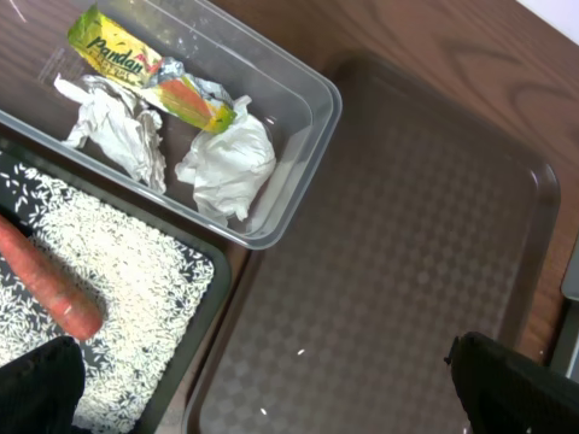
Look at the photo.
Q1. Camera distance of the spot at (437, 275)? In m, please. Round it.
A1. roughly 0.41 metres

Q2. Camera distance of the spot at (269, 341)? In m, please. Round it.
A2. roughly 0.35 metres

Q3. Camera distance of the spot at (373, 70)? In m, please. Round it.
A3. roughly 0.40 metres

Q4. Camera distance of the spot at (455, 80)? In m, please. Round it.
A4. roughly 0.44 metres

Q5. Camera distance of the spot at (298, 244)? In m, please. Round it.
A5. roughly 0.37 metres

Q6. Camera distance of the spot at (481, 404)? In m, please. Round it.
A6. roughly 0.08 metres

